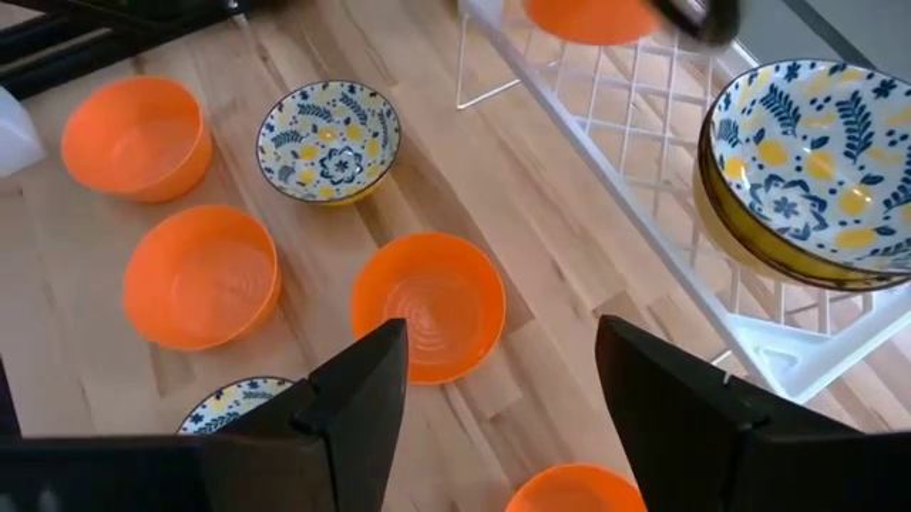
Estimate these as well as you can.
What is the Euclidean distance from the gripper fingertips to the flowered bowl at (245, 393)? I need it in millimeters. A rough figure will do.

297

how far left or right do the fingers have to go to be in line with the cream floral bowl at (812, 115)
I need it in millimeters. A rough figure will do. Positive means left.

-176

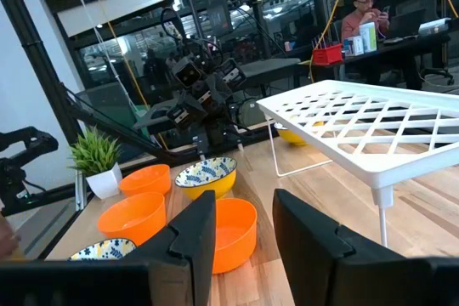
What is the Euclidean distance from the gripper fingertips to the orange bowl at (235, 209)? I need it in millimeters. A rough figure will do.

312

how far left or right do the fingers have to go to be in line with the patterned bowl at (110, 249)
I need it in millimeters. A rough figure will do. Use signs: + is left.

+166

